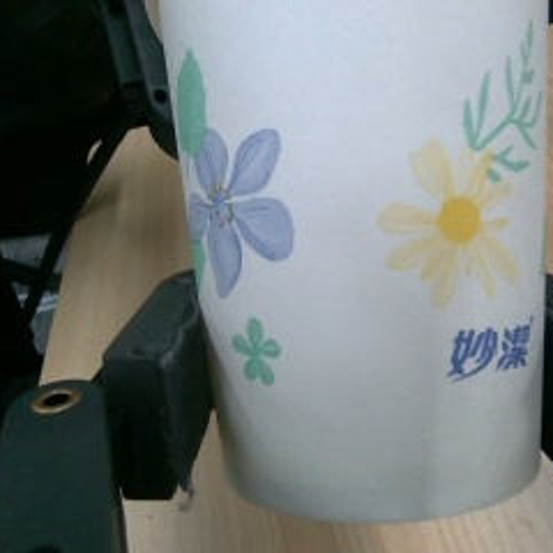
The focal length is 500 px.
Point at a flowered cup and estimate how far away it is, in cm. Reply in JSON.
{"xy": [362, 107], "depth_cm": 5.9}
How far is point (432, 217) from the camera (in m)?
0.06
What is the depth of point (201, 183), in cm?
6.9
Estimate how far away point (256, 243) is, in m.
0.07
